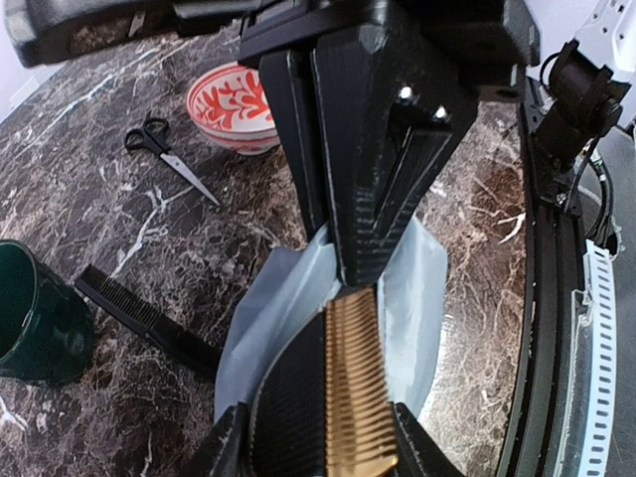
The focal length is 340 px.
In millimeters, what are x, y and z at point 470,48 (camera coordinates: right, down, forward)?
(47, -56, 82)

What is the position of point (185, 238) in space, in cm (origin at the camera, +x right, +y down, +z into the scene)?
(-10.2, -0.1, 26.8)

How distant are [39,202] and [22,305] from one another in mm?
131

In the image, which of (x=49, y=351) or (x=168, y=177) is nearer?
(x=49, y=351)

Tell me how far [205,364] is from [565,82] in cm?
42.1

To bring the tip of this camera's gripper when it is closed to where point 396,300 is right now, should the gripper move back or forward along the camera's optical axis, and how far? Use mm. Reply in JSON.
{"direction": "forward", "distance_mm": 19}

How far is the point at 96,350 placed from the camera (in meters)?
0.215

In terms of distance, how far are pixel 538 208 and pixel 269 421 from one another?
354 mm

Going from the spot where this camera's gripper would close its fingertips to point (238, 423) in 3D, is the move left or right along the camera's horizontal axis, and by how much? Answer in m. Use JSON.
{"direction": "left", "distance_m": 0.022}

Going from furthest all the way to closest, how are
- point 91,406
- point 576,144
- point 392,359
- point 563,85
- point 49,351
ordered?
point 576,144 > point 563,85 > point 91,406 > point 49,351 > point 392,359

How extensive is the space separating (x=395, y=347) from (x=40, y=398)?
10.55 inches

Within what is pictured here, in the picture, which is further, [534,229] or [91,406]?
[534,229]

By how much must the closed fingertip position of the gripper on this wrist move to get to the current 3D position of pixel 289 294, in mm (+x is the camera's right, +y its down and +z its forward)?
(-9, -37, 12)

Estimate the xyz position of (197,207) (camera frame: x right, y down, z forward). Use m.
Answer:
(-0.097, -0.028, 0.284)

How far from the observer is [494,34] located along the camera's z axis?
69 mm

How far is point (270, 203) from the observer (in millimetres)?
290

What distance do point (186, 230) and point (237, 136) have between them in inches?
3.46

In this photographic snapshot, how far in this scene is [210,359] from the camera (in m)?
0.220

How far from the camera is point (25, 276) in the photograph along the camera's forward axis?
0.190 m

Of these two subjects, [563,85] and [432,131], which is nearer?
[432,131]

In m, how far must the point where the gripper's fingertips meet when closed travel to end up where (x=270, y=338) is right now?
0.029

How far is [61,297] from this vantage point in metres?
0.179

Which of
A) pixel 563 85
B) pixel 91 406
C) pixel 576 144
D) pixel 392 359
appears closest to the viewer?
pixel 392 359

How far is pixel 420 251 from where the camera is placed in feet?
0.386

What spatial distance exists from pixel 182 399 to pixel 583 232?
422 millimetres

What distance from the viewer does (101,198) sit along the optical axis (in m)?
0.284

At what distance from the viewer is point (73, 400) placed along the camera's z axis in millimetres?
193
